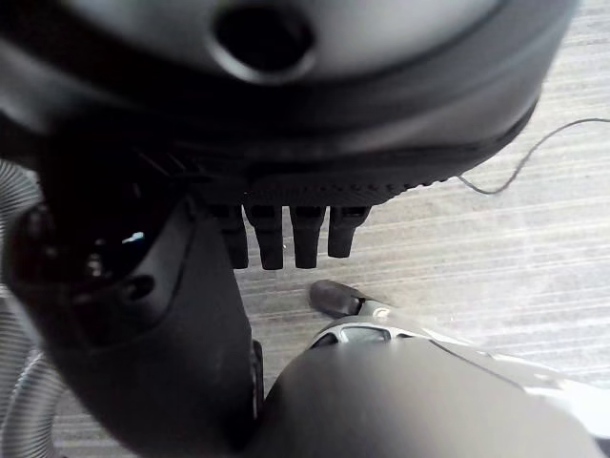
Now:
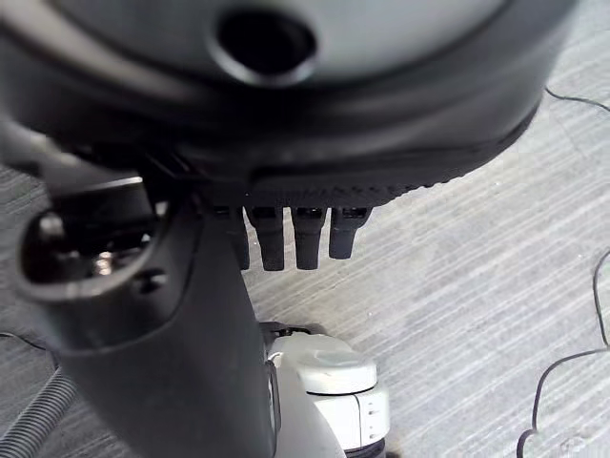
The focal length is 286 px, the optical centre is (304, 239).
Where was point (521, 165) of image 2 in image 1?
out of view
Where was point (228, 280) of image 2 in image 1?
on the gripper
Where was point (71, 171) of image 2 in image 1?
moved
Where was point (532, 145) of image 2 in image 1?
out of view
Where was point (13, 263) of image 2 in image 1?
on the gripper
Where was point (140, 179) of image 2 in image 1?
moved
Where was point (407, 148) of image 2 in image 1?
on the gripper
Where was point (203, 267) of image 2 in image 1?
on the gripper
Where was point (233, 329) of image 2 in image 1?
on the gripper
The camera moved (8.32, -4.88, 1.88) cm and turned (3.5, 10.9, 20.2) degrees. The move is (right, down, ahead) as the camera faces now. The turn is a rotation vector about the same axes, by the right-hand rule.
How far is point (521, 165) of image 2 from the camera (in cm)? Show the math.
In image 1: out of view, so can't triangulate
Estimated depth ≈ 57.5 cm
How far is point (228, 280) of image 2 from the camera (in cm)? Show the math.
In image 1: it moves with the camera, so can't triangulate
Estimated depth ≈ 7.4 cm
